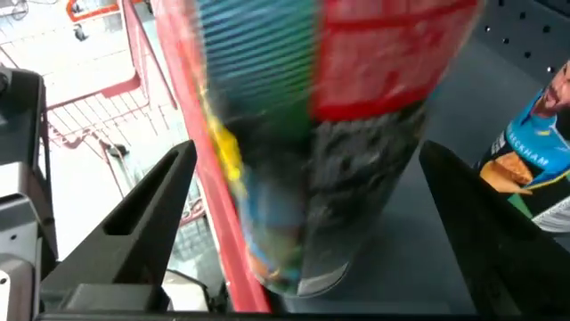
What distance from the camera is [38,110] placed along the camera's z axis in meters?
0.431

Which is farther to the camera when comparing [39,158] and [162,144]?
[162,144]

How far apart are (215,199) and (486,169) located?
19.0cm

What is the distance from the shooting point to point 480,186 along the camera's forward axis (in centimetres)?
9.0

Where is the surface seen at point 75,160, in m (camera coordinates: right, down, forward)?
(-0.873, 0.006, 1.212)

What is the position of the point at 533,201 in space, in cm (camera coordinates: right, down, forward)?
(13.9, 2.4, 16.1)

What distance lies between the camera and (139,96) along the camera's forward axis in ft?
2.100

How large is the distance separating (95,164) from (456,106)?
50.91 inches

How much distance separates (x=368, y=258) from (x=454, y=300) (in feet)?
0.168

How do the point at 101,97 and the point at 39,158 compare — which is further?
the point at 101,97

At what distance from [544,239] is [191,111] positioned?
0.276 m

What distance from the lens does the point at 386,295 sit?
16.8cm

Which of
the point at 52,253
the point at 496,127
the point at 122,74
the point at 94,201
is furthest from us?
the point at 94,201

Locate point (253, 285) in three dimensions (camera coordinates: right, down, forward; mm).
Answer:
(-19, 80, 183)

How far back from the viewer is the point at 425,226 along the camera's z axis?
190 mm

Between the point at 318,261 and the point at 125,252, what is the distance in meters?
0.079

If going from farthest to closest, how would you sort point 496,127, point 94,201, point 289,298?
point 94,201, point 496,127, point 289,298

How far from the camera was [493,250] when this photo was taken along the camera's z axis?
7.8 centimetres

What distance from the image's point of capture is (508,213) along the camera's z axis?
0.269 ft

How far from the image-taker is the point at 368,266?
17.7 cm

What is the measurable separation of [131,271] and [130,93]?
25.39 inches

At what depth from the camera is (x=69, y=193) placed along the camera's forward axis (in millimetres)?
1131

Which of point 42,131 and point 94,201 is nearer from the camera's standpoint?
point 42,131
